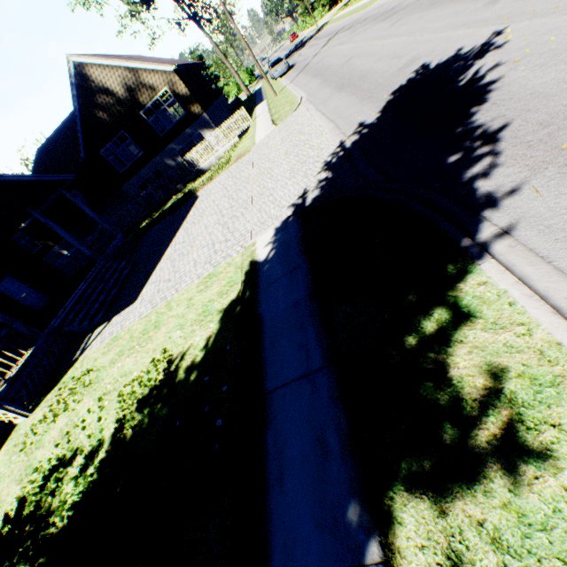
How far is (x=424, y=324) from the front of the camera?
10.2ft

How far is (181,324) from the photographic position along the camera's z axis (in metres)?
6.86

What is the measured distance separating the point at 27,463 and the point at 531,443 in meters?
9.92

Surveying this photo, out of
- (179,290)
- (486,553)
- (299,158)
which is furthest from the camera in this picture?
(299,158)

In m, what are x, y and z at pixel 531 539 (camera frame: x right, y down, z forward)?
(1.57, 1.62, 1.79)

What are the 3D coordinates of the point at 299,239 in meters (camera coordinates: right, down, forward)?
(0.34, -0.91, 5.91)

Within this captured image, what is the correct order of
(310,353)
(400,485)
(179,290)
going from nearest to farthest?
(400,485) → (310,353) → (179,290)

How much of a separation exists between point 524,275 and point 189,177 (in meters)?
24.0

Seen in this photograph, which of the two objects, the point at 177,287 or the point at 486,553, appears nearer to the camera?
the point at 486,553

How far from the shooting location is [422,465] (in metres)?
2.35

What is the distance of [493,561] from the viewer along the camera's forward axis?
5.99ft

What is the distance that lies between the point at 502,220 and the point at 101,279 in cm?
1468

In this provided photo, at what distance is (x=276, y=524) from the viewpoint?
2711 mm

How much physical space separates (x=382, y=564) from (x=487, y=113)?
6.58m

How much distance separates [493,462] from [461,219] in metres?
3.00

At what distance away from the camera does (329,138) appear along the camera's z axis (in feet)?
29.8

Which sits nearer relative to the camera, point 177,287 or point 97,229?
point 177,287

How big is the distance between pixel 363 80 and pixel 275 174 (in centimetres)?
560

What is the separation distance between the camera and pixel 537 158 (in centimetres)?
382

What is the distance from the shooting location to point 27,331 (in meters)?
9.96

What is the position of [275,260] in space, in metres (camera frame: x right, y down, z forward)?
(-0.18, -0.47, 5.95)

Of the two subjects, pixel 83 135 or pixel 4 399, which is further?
pixel 83 135

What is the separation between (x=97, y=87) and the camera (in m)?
20.9
